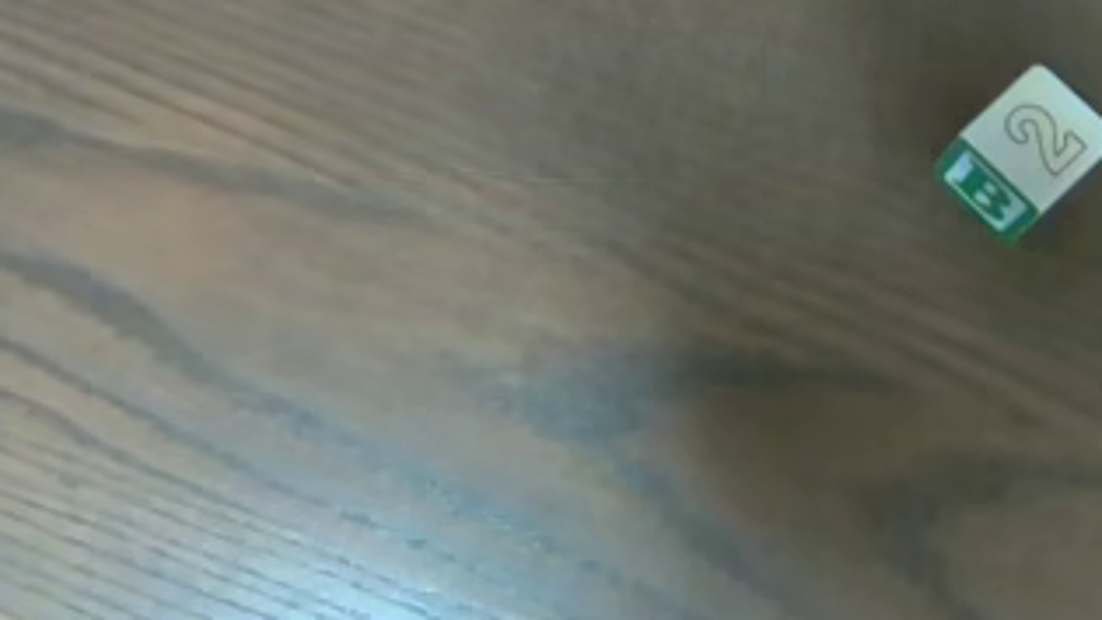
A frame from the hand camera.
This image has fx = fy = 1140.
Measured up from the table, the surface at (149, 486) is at 0 millimeters.
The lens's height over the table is 319 millimeters.
